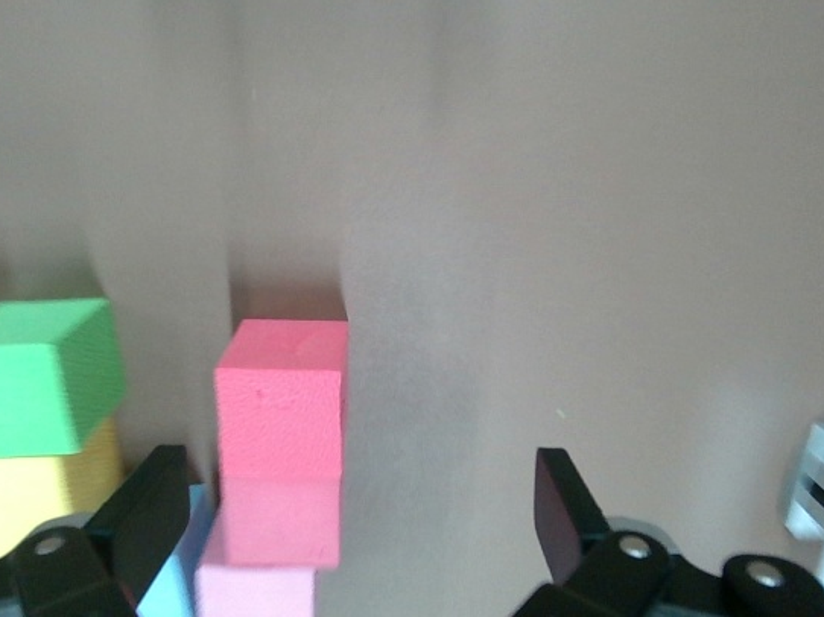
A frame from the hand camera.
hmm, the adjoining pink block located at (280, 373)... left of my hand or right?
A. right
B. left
B
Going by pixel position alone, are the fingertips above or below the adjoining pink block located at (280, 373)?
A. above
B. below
B
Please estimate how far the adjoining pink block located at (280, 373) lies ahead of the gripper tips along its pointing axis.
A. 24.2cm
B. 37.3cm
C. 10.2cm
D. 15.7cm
C
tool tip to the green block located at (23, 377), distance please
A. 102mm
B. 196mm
B
